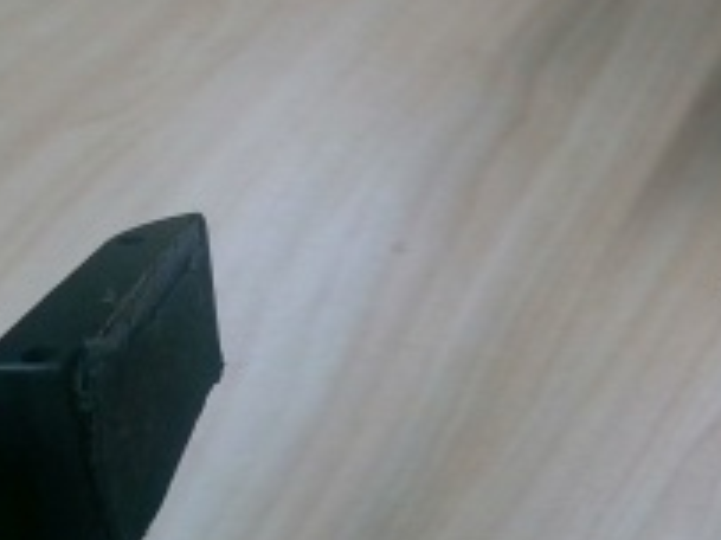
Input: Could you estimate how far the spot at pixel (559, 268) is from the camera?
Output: The camera is 24 centimetres from the spot at pixel (559, 268).
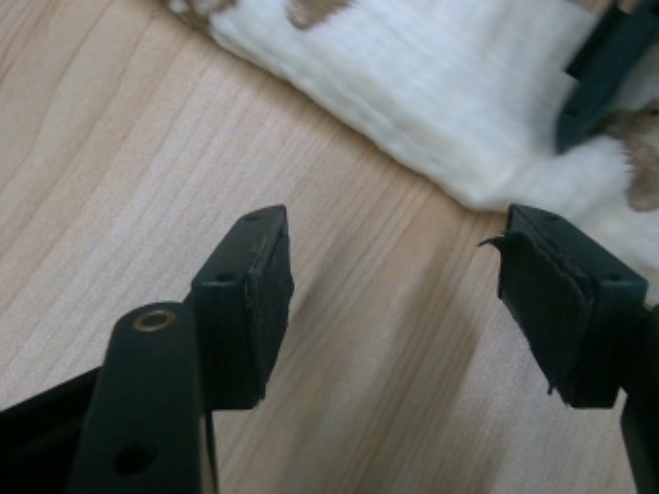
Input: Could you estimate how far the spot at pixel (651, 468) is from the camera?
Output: The camera is 6 centimetres from the spot at pixel (651, 468).
